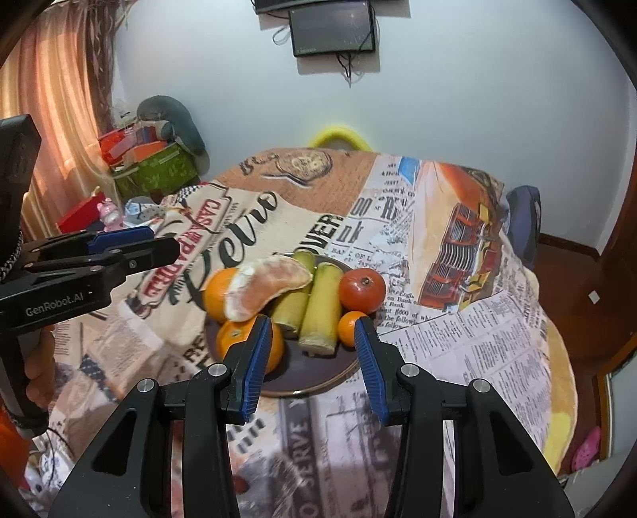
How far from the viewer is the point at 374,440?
6.74 inches

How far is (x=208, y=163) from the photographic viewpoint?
1.495 metres

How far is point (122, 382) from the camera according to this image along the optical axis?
0.679 feet

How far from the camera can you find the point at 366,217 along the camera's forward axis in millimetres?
418

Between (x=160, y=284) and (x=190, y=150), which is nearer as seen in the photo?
(x=160, y=284)

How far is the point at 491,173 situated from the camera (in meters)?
1.016

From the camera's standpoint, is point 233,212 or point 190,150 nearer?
point 233,212

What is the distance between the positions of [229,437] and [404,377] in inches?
7.43

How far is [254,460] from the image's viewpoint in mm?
159

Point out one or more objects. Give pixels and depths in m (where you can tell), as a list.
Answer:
- small mandarin (348, 329)
- table (478, 319): 0.241 m
- dark round plate (319, 375): 0.215 m
- peeled pomelo wedge (267, 287): 0.238 m
- blue chair (524, 223)
- red tomato (362, 290): 0.232 m

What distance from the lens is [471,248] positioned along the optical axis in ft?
1.071

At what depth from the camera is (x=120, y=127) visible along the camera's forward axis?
3.970 feet

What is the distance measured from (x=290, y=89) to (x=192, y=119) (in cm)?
71.7

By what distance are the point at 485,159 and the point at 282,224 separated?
1.224 meters

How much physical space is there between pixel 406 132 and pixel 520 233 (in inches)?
30.80

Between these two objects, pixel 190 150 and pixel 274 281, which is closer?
pixel 274 281

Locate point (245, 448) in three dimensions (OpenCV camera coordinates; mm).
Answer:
(-58, 163, 167)

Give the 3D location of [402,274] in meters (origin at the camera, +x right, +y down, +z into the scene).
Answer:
(0.120, 0.014, 0.310)
